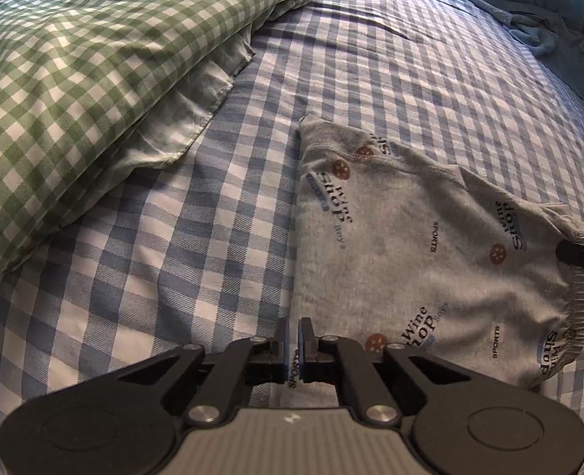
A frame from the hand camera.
Question: Not the pixel distance, the real one: how far is the surface at (175, 85) from the surface at (186, 85) (inches)? Use a full sentence.
Answer: As the crow flies, the surface at (175, 85) to the surface at (186, 85) is 0.4 inches.

Question: Distance of the surface at (412, 81) relative to the blue checked bed sheet @ (371, 71) (inches)? Use a full sentence.
Answer: distance from the blue checked bed sheet @ (371, 71) to the surface at (412, 81) is roughly 2.3 inches

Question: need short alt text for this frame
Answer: A black gripper over a grey printed garment lying on blue and white checked fabric, with green checked fabric at the left.

Question: how far past the green gingham duvet @ (65, 71) is the surface at (81, 334), depth-wise
(Unit: inches) Use a full sentence.
Answer: The additional distance from the camera to the surface at (81, 334), beyond the green gingham duvet @ (65, 71), is 1.4 inches.

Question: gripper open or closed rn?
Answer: looks nearly closed, small gap

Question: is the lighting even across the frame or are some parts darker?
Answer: It's uneven, with the corners and lower part of the frame looking darker than the middle.

